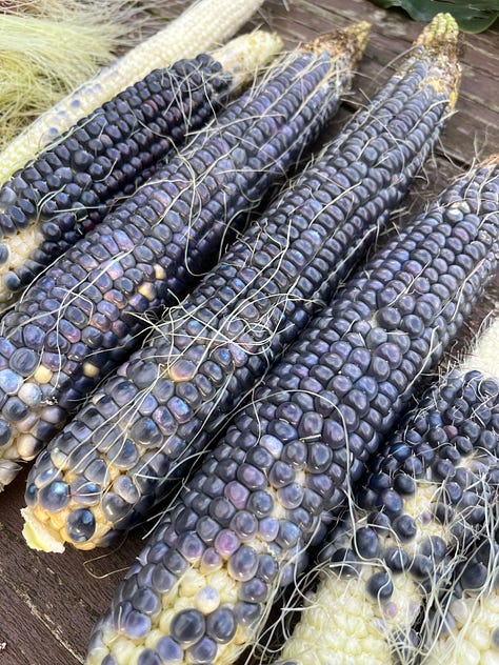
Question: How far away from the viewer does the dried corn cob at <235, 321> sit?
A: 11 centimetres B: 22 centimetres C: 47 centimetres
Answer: B

